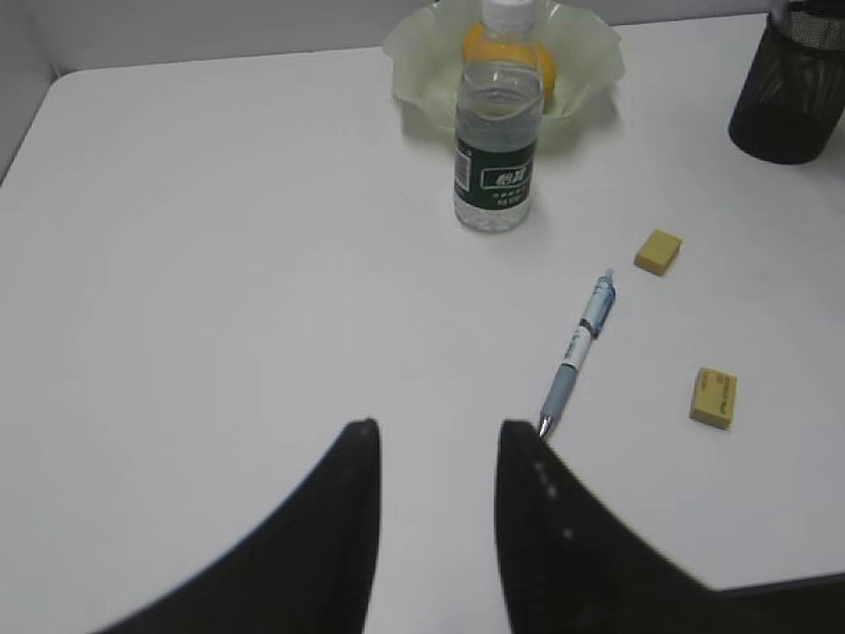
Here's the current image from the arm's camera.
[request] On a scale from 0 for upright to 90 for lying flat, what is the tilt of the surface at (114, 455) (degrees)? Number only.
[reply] 90
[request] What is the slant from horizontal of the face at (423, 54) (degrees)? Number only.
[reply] 60
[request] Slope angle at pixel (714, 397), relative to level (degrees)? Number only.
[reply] 9
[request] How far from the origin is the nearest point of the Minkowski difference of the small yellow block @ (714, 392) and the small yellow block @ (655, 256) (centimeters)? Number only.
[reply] 8.5
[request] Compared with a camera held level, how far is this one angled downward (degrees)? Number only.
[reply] 51
